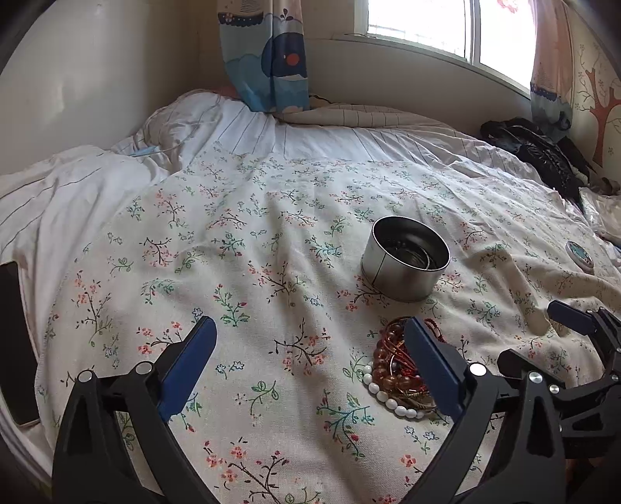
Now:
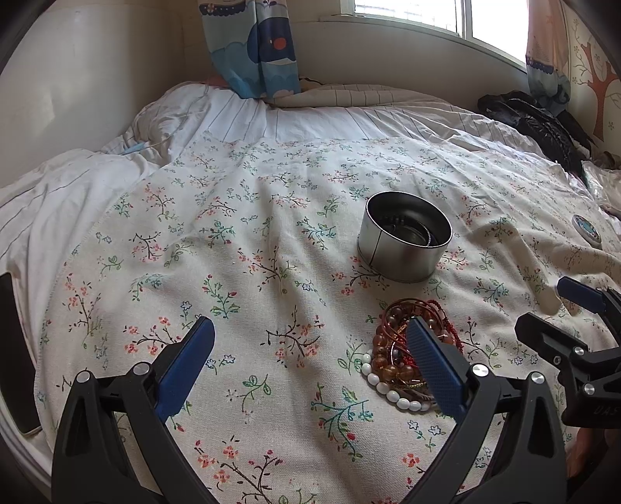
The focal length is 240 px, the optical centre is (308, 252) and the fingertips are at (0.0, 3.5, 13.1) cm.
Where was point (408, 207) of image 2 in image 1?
[410, 232]
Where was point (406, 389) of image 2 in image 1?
[403, 398]
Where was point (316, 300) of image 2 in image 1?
[323, 314]
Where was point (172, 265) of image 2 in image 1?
[184, 272]
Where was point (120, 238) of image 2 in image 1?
[130, 240]
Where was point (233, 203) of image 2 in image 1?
[244, 216]
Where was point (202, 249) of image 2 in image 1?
[212, 258]
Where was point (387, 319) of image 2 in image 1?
[387, 335]
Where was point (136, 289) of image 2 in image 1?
[149, 293]
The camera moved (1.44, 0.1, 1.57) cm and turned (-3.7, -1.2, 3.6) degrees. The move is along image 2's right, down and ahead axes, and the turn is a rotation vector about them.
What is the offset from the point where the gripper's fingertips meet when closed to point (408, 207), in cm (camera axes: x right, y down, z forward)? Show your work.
In image 1: (410, 232)
Lens distortion: small
With the camera's turn undone = (410, 232) rotated by (3.7, 1.2, -3.6) degrees = (415, 209)
Shift in x = 415 − 408 = 7 px, too small to triangulate
Estimated depth ≈ 27.2 cm
Right of the camera ≈ 12.2 cm
Down from the camera ≈ -5.5 cm
From the fingertips = (right, down, depth) − fingertips = (12.2, -5.5, 27.2) − (0.0, 3.5, 13.1) = (12.2, -9.0, 14.1) cm
Is that point where the fingertips would close? no
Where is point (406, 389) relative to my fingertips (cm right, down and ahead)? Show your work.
In image 1: (403, 398)
Lens distortion: too large to triangulate
Estimated depth ≈ 14.0 cm
Right of the camera ≈ 7.0 cm
Down from the camera ≈ 9.8 cm
From the fingertips = (right, down, depth) − fingertips = (7.0, 9.8, 14.0) − (0.0, 3.5, 13.1) = (7.0, 6.3, 0.9) cm
Is that point where the fingertips would close? no
